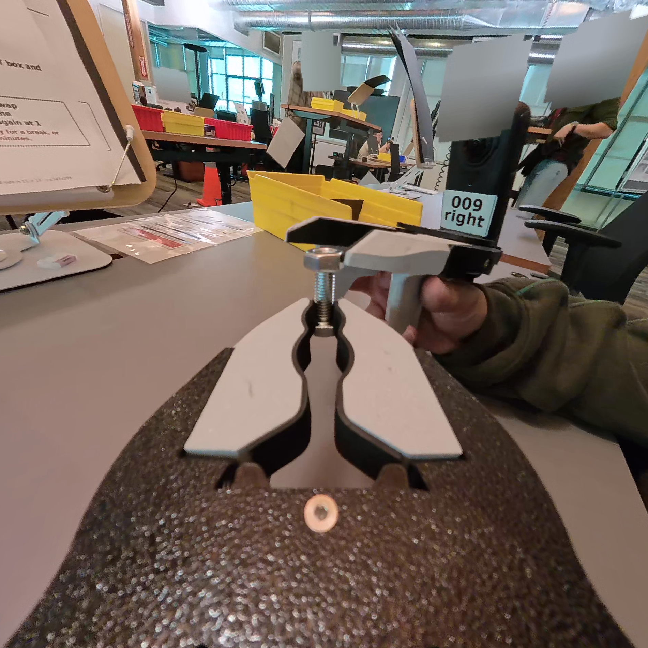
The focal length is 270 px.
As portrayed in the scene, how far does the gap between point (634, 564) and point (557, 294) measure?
0.581 feet

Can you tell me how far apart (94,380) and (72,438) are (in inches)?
2.02

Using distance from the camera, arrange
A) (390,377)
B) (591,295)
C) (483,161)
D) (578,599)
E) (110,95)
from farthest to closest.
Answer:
(591,295), (110,95), (483,161), (390,377), (578,599)

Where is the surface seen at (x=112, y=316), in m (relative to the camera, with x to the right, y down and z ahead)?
(-0.214, -0.008, 0.276)

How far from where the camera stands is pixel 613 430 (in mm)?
238

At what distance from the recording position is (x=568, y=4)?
3.82 m

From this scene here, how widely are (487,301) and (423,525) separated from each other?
8.28 inches

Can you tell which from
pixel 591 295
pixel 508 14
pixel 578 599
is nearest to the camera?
pixel 578 599

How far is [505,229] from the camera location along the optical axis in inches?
36.66

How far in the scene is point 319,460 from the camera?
184mm

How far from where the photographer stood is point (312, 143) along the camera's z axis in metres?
4.07

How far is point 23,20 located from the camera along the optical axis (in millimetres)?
246

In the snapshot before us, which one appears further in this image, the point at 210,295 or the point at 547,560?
the point at 210,295

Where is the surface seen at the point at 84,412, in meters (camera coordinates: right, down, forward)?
(-0.164, 0.060, 0.187)

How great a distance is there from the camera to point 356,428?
68mm

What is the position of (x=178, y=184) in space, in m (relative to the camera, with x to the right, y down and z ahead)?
(-2.143, -2.055, 4.032)

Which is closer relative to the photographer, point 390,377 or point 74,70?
point 390,377

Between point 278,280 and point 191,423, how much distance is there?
34.4 centimetres

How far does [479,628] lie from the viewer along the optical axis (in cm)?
3.7

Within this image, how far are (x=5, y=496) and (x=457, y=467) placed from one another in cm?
22.0

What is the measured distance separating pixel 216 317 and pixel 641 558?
364 millimetres

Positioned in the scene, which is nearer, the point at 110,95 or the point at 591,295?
the point at 110,95

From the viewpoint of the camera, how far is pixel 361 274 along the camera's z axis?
0.648 ft
